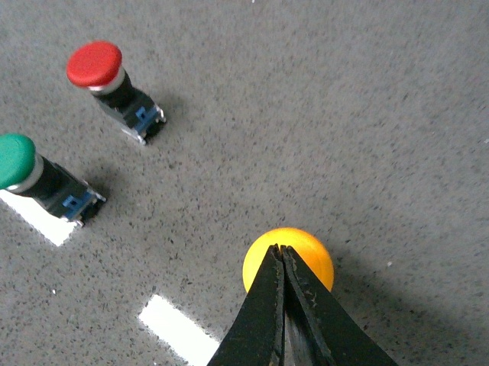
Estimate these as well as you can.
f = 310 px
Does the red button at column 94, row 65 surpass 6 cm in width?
No.

